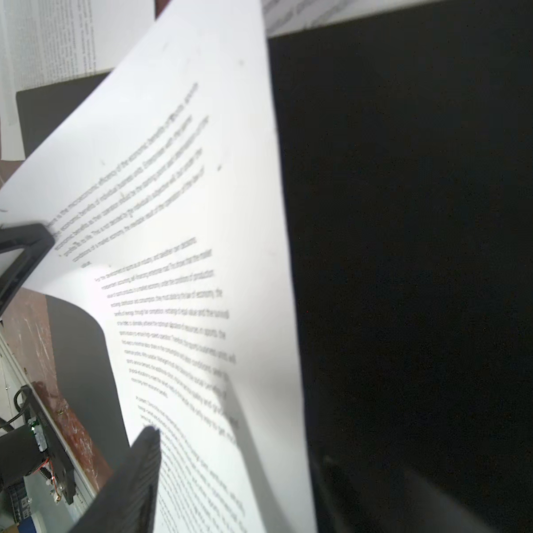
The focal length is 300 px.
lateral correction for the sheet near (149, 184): left
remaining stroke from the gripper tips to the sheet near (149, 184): 6 centimetres
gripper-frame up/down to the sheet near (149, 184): up: 6 centimetres
